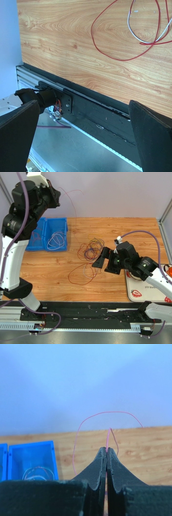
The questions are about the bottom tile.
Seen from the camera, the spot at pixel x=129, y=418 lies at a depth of 32 in.
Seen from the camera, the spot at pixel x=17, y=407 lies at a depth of 25 in.
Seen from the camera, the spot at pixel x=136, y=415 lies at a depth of 31 in.
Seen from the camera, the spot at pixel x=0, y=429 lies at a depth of 28 in.
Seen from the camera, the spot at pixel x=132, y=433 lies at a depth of 34 in.
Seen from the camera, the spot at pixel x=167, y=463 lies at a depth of 30 in.
